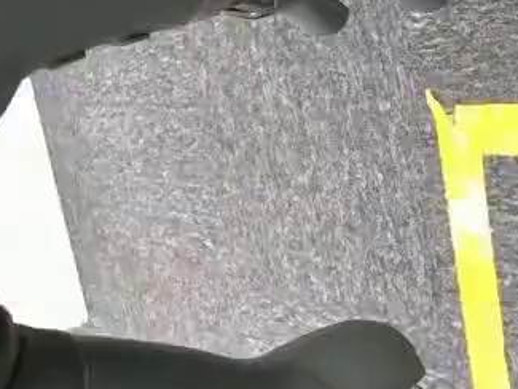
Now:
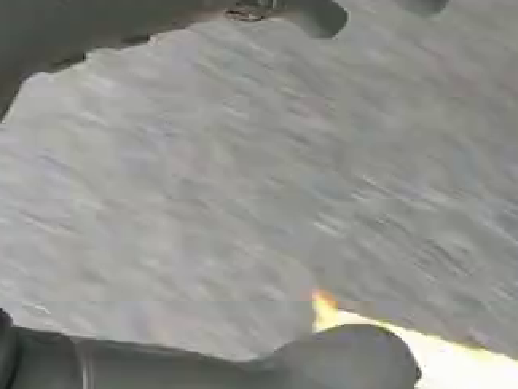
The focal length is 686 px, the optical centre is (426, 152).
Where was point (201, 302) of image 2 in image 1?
[323, 136]
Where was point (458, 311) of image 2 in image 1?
out of view
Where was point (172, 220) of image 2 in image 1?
[279, 67]
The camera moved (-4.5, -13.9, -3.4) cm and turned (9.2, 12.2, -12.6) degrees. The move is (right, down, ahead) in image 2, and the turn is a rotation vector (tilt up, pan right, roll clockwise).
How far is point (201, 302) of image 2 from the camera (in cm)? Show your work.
Same point in image 1: (323, 136)
Lens distortion: small
Corrected for the turn = (323, 136) rotated by (-9.2, -12.2, 12.6) degrees = (160, 208)
Disparity in y = 208 - 302 = -94 px
Pixels from centre = 208 - 152 = 56 px
Depth = (focal length × move down - pixels from centre × move ahead) / disparity = (686 × (-13.9) - 56 × (-3.4)) / (-94) = (-9535.4 - (-190.4)) / (-94) = -9345 / (-94) = 99.4 cm
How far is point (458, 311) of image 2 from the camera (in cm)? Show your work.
Same point in image 1: out of view, so can't triangulate
Depth ≈ 78.9 cm
